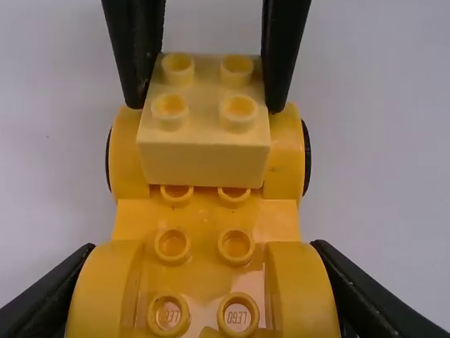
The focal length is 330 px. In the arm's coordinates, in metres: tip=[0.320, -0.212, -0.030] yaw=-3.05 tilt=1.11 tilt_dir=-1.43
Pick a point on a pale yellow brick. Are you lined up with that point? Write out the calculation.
Pale yellow brick: pixel (203, 148)
Going straight down, the gripper lands at: (207, 260)
Offset right in the image: about 0.002 m
Offset up in the image: about 0.016 m
Image right, in the arm's axes = (cos(yaw), sin(yaw)) = (cos(-3.05), sin(-3.05)) = (-0.996, -0.091)
Image up, in the arm's axes = (-sin(yaw), cos(yaw)) = (0.091, -0.996)
Move = offset right * image right + offset up * image up = 0.002 * (-0.996, -0.091) + 0.016 * (0.091, -0.996) = (-0.001, -0.016) m
Target = tip + move = (0.320, -0.212) + (-0.001, -0.016) = (0.319, -0.228) m
Length of the move = sqrt((-0.001)^2 + (-0.016)^2) = 0.016 m
Lined up (within 0.02 m)? 0.016 < 0.02, so yes
